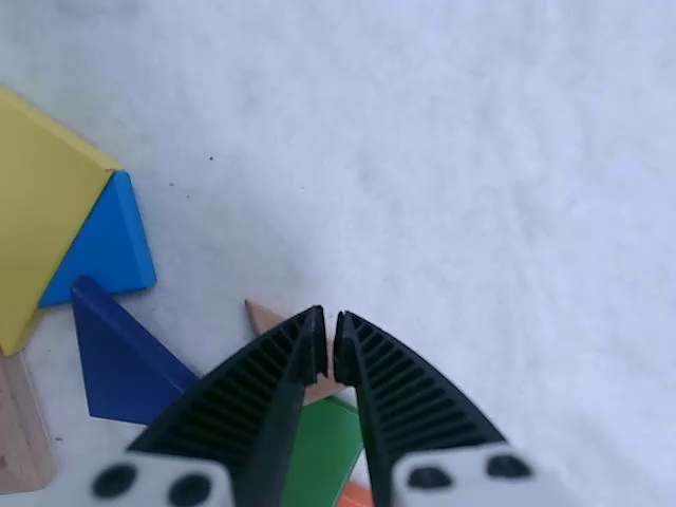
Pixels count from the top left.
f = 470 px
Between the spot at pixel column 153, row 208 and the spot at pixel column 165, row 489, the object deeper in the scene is the spot at pixel column 153, row 208.
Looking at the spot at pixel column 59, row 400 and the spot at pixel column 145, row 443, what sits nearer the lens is the spot at pixel column 145, row 443.
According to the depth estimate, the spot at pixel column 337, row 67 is 134 millimeters from the camera.
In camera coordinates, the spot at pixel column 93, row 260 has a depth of 137 millimeters.
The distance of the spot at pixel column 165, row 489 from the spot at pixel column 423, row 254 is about 93 millimeters.
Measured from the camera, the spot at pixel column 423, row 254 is 143 millimeters away.
